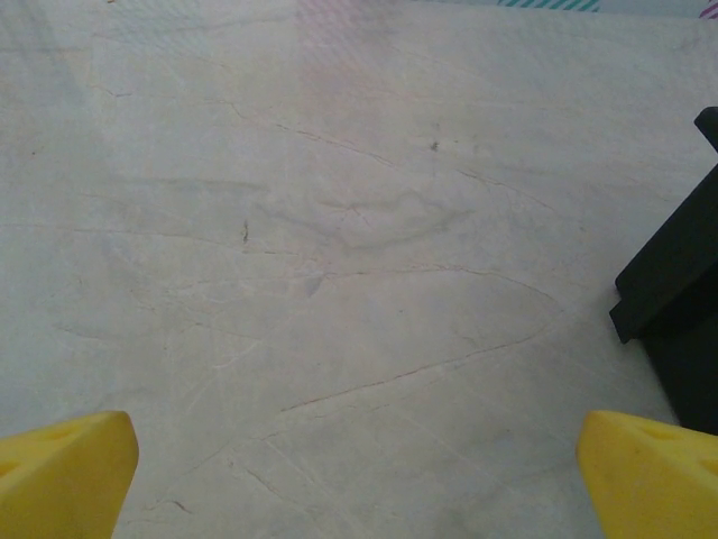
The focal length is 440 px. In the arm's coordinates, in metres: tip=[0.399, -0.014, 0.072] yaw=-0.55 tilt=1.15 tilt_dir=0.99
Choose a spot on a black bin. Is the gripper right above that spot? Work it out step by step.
Black bin: pixel (673, 281)
Going straight down, the gripper lands at: (344, 499)
Gap right in the picture ≈ 0.110 m
Gap up in the picture ≈ 0.059 m
Picture right, in the arm's axes = (cos(yaw), sin(yaw)) = (cos(-0.55), sin(-0.55)) = (0.853, -0.523)
Picture up, in the arm's axes = (-sin(yaw), cos(yaw)) = (0.523, 0.853)
Move = gap right · picture right + gap up · picture up = 0.110 · (0.853, -0.523) + 0.059 · (0.523, 0.853) = (0.125, -0.007) m
Target = tip + move = (0.399, -0.014) + (0.125, -0.007) = (0.524, -0.021) m
Length of the move = √(0.125² + (-0.007)²) = 0.125 m
Lined up (within 0.02 m)? 0.125 ≥ 0.02, so no
